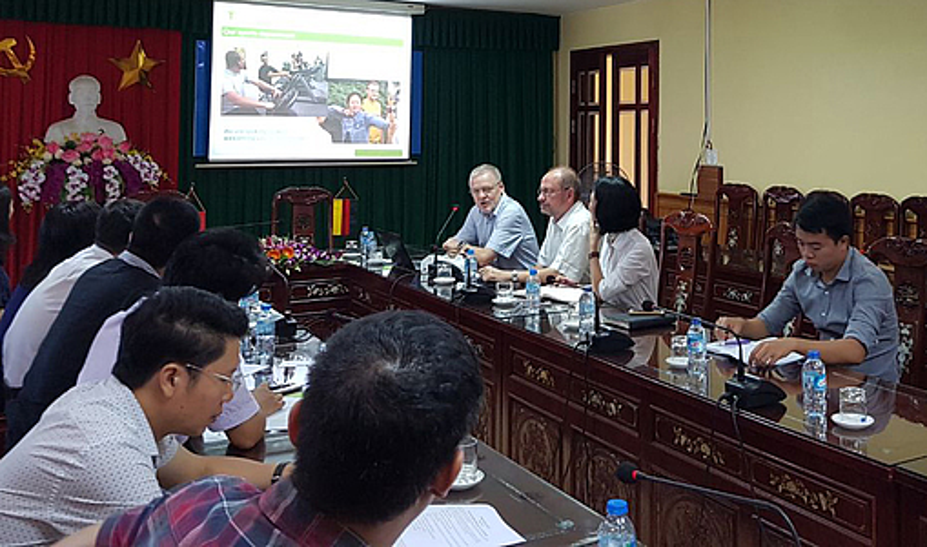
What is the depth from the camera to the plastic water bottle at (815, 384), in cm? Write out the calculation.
Opposite edges: (814, 350), (814, 416)
Physical span across the view ≈ 15.2 cm
Apparent span = 416 - 350 = 66 px
Focal length ≈ 850 px
Distance from the camera = focal length · physical span / apparent span = 850 · 15.2 / 66 = 195.8 cm
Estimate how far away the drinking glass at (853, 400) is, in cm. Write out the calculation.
Opposite edges: (853, 386), (853, 414)
Physical span across the view ≈ 6.5 cm
Apparent span = 414 - 386 = 28 px
Distance from the camera = focal length · physical span / apparent span = 850 · 6.5 / 28 = 197.3 cm
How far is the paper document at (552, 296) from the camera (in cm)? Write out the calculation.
Opposite edges: (513, 291), (579, 297)
Physical span across the view ≈ 25.6 cm
Apparent span = √((579 - 513)² + (297 - 291)²) = 66 px
Distance from the camera = focal length · physical span / apparent span = 850 · 25.6 / 66 = 329.7 cm
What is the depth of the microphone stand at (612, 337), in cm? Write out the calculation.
Opposite edges: (595, 297), (595, 354)
Physical span across the view ≈ 16.5 cm
Apparent span = 354 - 297 = 57 px
Distance from the camera = focal length · physical span / apparent span = 850 · 16.5 / 57 = 246.1 cm
